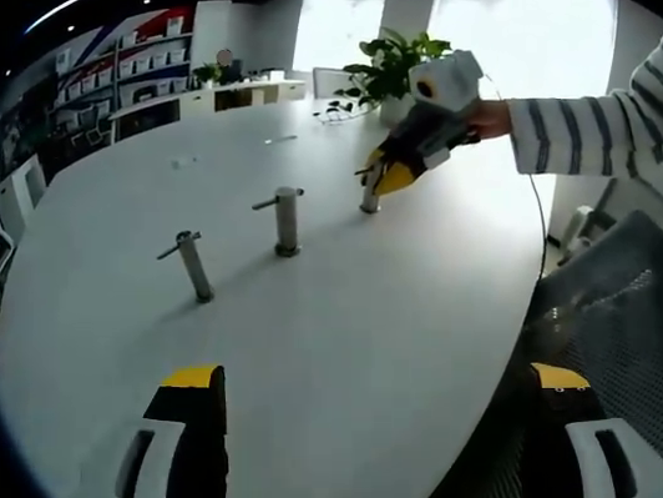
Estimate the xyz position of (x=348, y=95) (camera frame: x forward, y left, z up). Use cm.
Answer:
(73.9, -3.8, 48.8)

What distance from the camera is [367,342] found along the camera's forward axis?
190 millimetres

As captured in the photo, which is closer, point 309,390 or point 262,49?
point 309,390

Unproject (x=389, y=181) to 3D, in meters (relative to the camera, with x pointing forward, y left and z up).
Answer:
(0.284, -0.064, 0.076)

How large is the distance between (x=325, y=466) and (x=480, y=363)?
0.460 ft

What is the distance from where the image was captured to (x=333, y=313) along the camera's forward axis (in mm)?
210

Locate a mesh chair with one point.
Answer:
(612, 312)

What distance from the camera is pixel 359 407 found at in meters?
0.149

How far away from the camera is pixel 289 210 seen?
23.2 cm

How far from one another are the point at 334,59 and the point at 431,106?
3.570m

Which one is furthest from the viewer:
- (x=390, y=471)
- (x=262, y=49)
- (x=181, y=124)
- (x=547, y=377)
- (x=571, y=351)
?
(x=262, y=49)

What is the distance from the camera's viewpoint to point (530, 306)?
0.231m

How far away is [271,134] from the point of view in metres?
0.619

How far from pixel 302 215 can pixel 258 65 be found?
5.359 m

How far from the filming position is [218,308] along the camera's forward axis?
20.5 cm

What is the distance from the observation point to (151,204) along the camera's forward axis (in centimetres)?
33.3

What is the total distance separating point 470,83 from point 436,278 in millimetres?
216

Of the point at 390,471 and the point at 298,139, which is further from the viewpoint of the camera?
the point at 298,139

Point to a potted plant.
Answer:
[391, 63]
